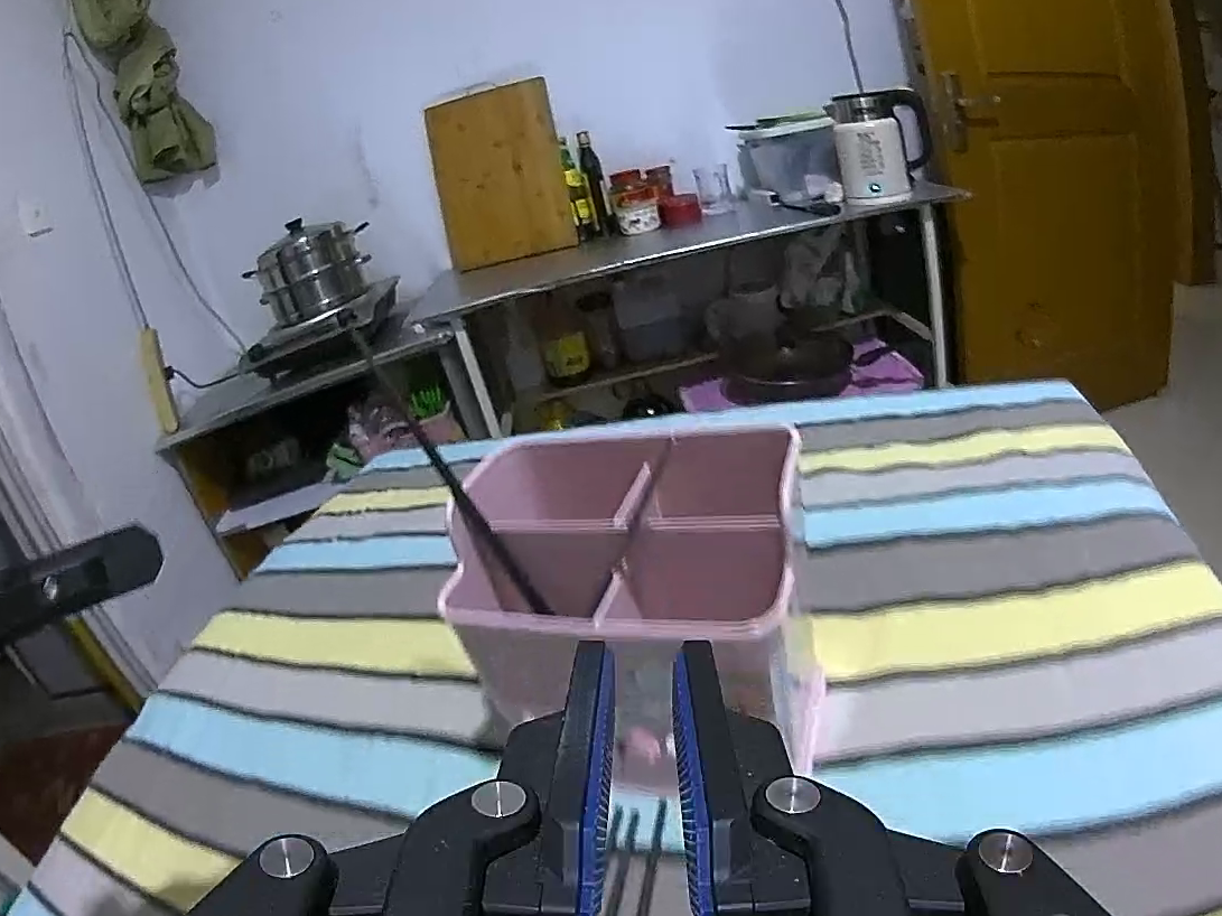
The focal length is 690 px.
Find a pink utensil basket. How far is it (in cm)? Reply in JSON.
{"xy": [651, 540], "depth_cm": 27.7}
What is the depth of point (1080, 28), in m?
1.154
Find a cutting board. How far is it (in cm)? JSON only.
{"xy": [495, 146], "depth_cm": 148.2}
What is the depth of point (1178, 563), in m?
0.305
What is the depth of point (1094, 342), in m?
1.578
